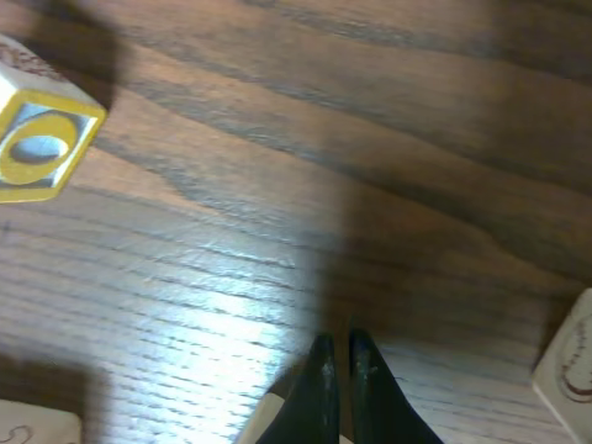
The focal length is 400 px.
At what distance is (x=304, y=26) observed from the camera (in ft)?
0.327

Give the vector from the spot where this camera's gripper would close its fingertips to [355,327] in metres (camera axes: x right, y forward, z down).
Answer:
(0.008, 0.010, -0.007)

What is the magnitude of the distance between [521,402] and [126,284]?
0.111 m

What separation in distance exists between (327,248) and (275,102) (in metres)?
0.040

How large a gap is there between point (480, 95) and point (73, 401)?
5.54 inches

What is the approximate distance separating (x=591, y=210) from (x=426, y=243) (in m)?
0.041

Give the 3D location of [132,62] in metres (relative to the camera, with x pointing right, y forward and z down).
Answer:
(-0.043, 0.109, -0.042)

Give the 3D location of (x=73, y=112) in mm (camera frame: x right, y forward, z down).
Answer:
(-53, 100, -26)

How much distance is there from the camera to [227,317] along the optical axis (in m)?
0.111

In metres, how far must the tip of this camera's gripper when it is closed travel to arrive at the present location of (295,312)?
0.018

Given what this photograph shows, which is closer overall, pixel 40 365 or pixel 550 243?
pixel 550 243

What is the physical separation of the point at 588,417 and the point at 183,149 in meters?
0.110

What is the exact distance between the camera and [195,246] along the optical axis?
0.111 m

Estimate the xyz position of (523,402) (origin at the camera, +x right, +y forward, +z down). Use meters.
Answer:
(0.059, 0.099, 0.047)

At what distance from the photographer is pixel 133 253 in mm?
114

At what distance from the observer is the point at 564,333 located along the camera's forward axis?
0.093 m

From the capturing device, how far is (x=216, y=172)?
107 millimetres

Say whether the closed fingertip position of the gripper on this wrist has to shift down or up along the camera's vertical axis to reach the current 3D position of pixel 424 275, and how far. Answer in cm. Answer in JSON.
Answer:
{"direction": "up", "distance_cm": 2.1}

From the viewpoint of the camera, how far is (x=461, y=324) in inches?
3.93

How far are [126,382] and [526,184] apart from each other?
0.397 ft

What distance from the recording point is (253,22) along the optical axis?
0.102 metres

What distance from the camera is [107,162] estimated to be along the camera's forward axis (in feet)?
0.370

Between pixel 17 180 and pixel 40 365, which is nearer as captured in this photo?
pixel 17 180

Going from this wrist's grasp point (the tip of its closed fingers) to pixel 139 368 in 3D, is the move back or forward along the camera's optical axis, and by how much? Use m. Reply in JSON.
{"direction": "forward", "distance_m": 0.023}

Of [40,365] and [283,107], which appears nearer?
[283,107]
